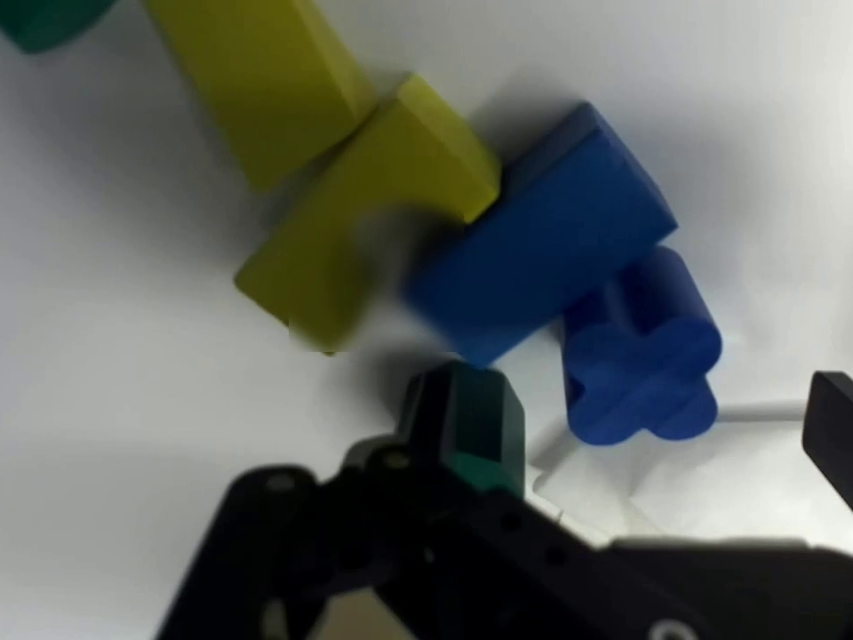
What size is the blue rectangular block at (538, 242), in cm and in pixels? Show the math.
Physical size ≈ 5.6 cm
Edges: (436, 328), (636, 160)
Size in pixels = √((636 − 436)² + (328 − 160)²) = 261 px
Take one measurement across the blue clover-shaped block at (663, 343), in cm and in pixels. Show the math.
Physical size ≈ 3.2 cm
Edges: (563, 351), (721, 340)
Size in pixels = √((721 − 563)² + (351 − 340)²) = 158 px
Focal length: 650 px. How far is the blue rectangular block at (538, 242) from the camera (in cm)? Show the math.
Depth = focal length × physical size ÷ size in pixels = 650 × 5.6 ÷ 261 = 13.9 cm
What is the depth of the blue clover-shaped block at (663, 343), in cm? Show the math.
Depth = focal length × physical size ÷ size in pixels = 650 × 3.2 ÷ 158 = 13.2 cm
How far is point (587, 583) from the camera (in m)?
0.079
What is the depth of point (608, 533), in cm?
21.9
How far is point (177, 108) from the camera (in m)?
0.157
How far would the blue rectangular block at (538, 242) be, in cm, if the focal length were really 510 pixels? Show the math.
Depth = focal length × physical size ÷ size in pixels = 510 × 5.6 ÷ 261 = 10.9 cm
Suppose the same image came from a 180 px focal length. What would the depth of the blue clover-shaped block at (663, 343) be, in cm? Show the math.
Depth = focal length × physical size ÷ size in pixels = 180 × 3.2 ÷ 158 = 3.6 cm
